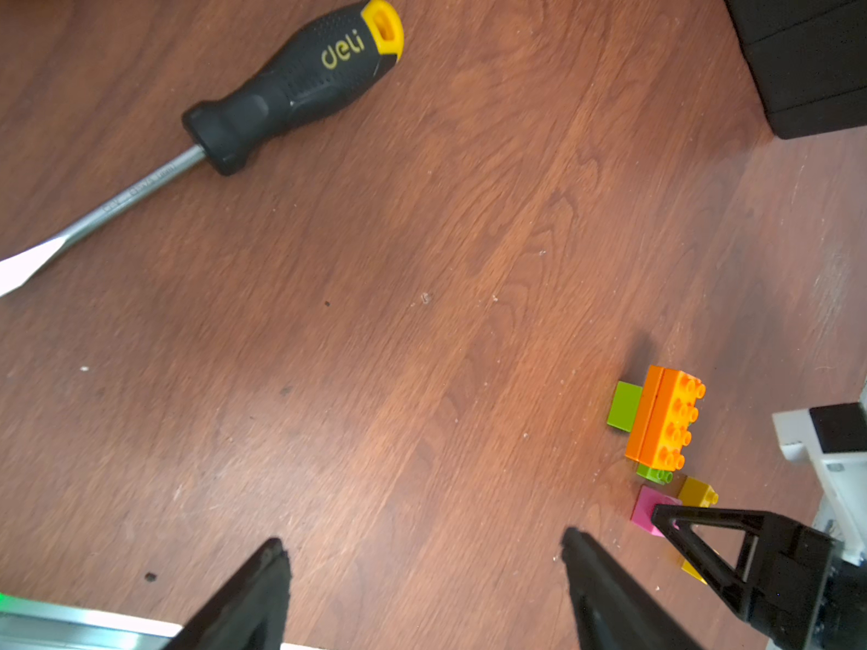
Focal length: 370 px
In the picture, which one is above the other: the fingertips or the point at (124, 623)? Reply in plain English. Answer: In the picture, the fingertips are above the point at (124, 623).
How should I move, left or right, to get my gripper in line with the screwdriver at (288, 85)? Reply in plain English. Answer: That's left.
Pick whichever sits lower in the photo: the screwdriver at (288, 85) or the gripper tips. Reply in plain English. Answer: The gripper tips are lower in the photo.
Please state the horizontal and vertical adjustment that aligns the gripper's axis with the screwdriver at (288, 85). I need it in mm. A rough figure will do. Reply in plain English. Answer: It's 51 millimeters left and 103 millimeters up in the gripper's frame.
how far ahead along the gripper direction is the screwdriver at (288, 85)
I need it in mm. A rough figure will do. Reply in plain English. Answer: I'd say 90 millimeters.
